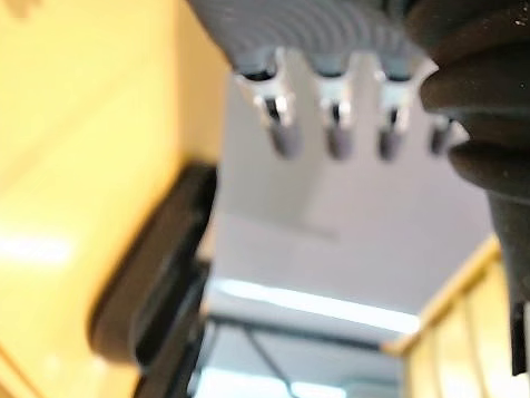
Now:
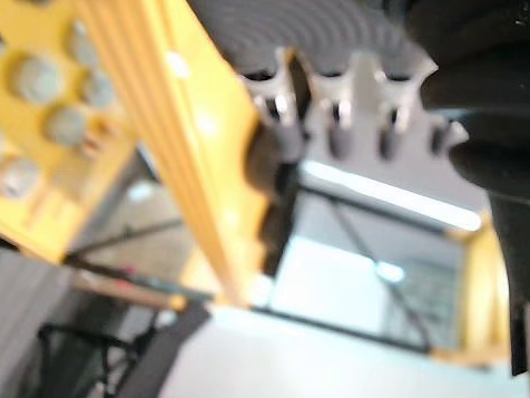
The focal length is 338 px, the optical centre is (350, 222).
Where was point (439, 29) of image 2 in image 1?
on the gripper
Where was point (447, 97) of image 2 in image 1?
on the gripper
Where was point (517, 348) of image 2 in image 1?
on the gripper
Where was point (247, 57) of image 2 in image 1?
on the gripper
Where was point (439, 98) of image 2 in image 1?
on the gripper
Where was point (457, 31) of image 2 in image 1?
on the gripper
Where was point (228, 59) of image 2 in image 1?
on the gripper
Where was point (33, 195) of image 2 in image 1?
out of view
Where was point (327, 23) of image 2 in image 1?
on the gripper
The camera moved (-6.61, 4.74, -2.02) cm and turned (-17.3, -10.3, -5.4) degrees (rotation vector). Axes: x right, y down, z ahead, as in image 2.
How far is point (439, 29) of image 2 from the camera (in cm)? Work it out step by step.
Match in image 1: it moves with the camera, so can't triangulate
Depth by eye ≈ 6.1 cm
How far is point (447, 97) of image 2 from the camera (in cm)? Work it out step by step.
Match in image 1: it moves with the camera, so can't triangulate
Depth by eye ≈ 6.3 cm
